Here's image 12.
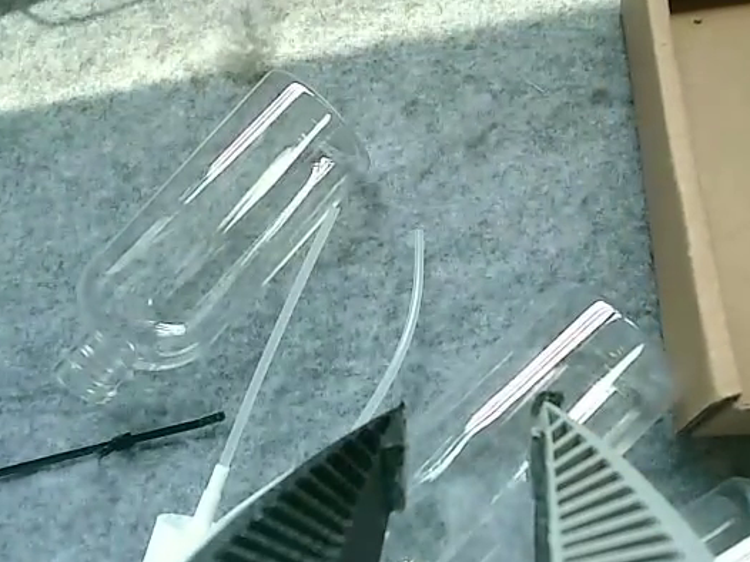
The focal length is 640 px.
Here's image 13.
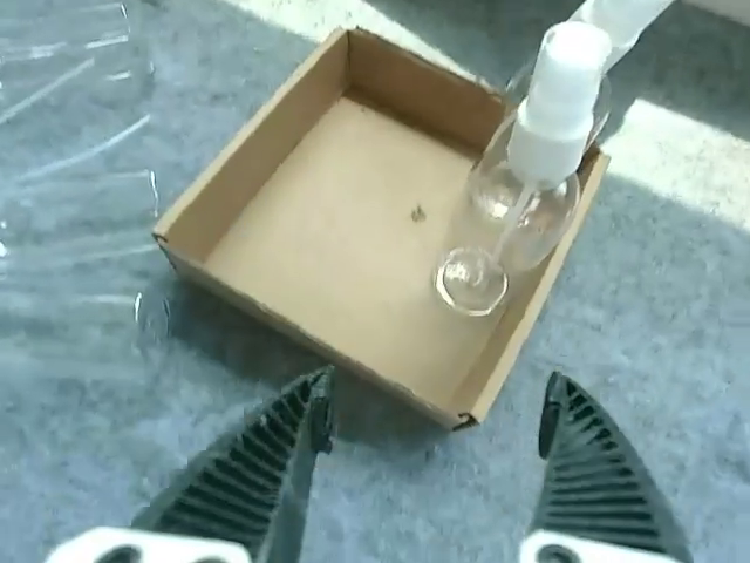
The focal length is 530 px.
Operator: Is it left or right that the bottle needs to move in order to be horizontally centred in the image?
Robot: left
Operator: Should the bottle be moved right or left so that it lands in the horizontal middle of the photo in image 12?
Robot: right
